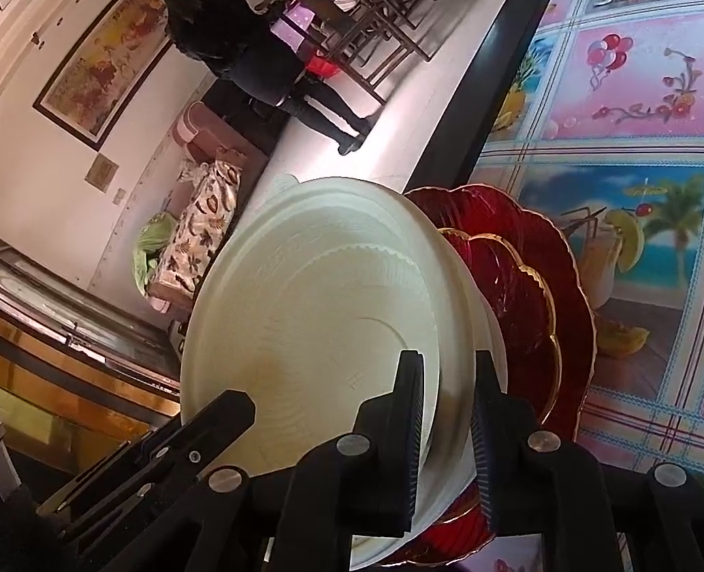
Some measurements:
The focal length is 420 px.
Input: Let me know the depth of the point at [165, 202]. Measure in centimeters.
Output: 401.9 cm
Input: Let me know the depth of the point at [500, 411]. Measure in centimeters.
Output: 8.7 cm
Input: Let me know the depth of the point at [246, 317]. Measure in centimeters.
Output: 20.5 cm
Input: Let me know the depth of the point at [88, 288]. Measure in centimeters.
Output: 377.6 cm
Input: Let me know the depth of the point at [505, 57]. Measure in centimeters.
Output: 32.7 cm
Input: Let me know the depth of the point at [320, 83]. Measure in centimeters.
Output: 209.9 cm
